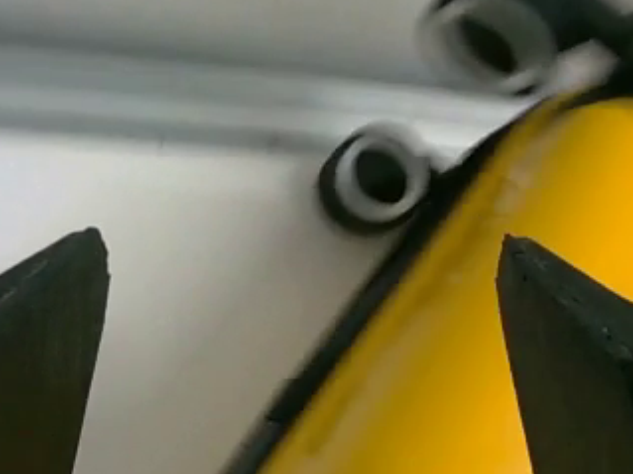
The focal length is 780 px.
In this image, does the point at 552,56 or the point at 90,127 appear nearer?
the point at 552,56

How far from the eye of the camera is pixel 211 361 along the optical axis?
1.385 feet

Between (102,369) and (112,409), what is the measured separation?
20 mm

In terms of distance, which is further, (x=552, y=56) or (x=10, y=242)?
(x=10, y=242)

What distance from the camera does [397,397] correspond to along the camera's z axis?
0.709ft

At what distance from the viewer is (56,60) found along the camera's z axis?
0.451m

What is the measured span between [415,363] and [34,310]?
129 millimetres

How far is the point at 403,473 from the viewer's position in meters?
0.204

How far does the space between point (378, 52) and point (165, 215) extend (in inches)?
6.41

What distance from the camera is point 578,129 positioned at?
0.820 ft

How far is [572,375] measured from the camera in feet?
0.351

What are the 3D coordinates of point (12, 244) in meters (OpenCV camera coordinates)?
(-0.160, 0.003, 0.416)

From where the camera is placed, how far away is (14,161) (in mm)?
429

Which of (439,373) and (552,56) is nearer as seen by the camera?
(439,373)

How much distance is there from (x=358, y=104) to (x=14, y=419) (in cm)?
40.3

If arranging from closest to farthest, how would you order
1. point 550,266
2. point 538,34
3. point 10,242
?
point 550,266, point 538,34, point 10,242

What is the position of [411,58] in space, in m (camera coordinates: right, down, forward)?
(0.060, -0.113, 0.481)

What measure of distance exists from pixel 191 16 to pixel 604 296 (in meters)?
0.370

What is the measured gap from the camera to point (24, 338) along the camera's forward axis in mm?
109

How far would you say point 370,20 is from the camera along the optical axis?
0.444 metres

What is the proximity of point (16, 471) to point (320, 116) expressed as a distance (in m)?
0.390

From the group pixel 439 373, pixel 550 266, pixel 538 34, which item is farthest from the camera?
pixel 538 34

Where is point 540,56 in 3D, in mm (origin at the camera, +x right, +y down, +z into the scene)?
(83, -67, 280)
